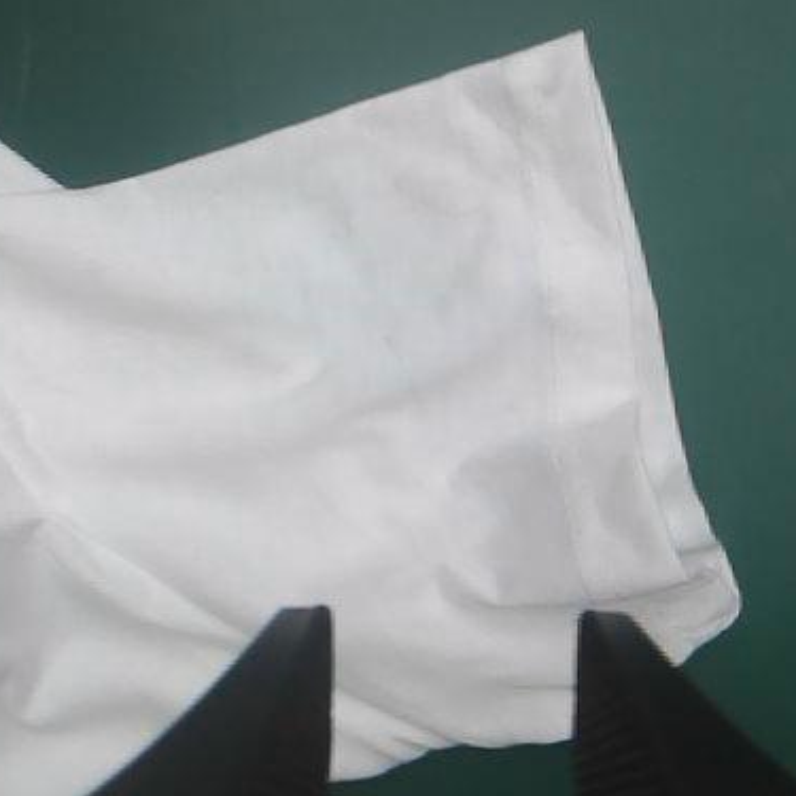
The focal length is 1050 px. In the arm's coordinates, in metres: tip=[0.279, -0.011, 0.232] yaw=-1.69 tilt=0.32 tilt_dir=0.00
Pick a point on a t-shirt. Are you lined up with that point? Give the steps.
T-shirt: pixel (257, 372)
Where the gripper would land: (468, 511)
Gap right in the image ≈ -0.055 m
Gap up in the image ≈ 0.034 m
Image right, in the arm's axes = (cos(yaw), sin(yaw)) = (cos(-1.69), sin(-1.69)) = (-0.119, -0.993)
Image up, in the arm's axes = (-sin(yaw), cos(yaw)) = (0.993, -0.119)
Move = gap right × image right + gap up × image up = -0.055 × (-0.119, -0.993) + 0.034 × (0.993, -0.119) = (0.040, 0.051) m
Goal = tip + move = (0.279, -0.011) + (0.040, 0.051) = (0.319, 0.040) m
Length of the move = √(0.040² + 0.051²) = 0.065 m
Lined up (within 0.02 m)? 0.065 ≥ 0.02, so no
